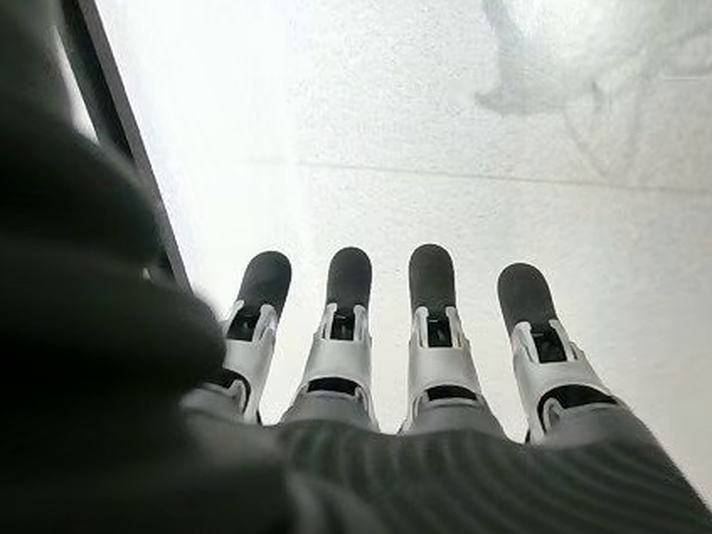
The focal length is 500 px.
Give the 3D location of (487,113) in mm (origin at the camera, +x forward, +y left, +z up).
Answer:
(535, -139, 163)

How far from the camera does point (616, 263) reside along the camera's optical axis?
1.889ft

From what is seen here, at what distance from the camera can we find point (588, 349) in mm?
653

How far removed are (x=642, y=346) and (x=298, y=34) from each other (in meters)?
0.55

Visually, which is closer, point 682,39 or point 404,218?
point 682,39

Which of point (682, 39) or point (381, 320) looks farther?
point (381, 320)

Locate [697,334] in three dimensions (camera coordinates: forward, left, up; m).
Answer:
(0.591, -0.400, -0.079)

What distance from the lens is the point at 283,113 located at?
0.61 m

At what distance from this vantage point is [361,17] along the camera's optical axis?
1.723 ft

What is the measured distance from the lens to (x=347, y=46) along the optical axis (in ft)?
1.79

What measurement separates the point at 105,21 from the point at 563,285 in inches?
25.66

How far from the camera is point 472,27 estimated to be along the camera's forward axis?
0.50 meters

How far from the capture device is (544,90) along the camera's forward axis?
50.4 cm

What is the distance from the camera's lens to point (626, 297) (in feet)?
1.95

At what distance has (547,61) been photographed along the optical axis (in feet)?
1.60

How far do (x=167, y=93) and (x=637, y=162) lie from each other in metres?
0.56

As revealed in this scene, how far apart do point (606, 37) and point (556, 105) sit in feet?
0.23

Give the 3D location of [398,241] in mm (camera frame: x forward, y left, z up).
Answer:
(661, -55, 34)

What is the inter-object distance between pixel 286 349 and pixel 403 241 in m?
0.31

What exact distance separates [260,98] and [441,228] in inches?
10.84
